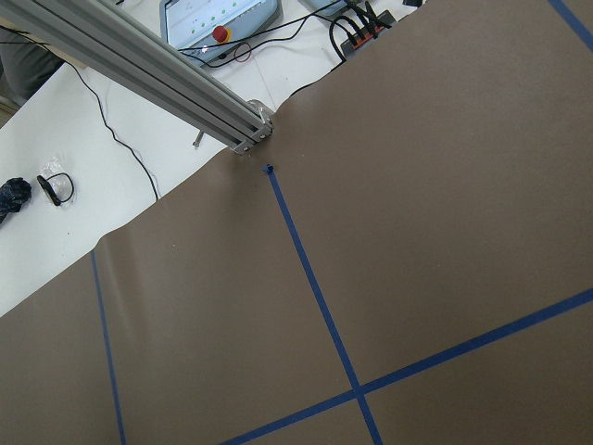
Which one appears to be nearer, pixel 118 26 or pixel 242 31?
pixel 118 26

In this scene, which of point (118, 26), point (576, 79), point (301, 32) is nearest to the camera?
point (118, 26)

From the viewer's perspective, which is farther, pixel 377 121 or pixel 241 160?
pixel 241 160

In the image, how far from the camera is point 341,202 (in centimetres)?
55.6

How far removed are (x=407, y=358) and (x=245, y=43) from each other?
67.0 cm

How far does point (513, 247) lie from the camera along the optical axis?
0.444 metres

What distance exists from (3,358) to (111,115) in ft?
1.914

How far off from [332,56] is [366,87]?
0.200 metres

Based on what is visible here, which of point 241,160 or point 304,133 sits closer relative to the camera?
point 304,133

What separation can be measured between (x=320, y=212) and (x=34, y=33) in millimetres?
361

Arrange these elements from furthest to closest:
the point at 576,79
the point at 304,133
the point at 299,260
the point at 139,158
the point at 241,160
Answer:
the point at 139,158 → the point at 241,160 → the point at 304,133 → the point at 299,260 → the point at 576,79

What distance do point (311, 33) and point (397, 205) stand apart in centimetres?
42.0

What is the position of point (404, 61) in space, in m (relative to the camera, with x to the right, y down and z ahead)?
(0.138, -0.205, 0.552)

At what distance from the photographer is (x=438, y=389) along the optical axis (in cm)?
45.2

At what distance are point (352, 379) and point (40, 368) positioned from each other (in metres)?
0.636

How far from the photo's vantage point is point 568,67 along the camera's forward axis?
45.3 cm

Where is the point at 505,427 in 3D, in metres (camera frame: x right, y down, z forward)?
(0.202, 0.201, 0.415)

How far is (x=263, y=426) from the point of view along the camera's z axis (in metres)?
0.546

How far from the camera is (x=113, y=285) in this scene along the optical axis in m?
0.747

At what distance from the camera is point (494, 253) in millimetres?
453

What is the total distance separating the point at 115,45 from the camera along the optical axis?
0.428 metres

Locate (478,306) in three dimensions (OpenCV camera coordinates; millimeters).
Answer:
(190, 89, 450)

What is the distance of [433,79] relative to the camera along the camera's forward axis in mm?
528
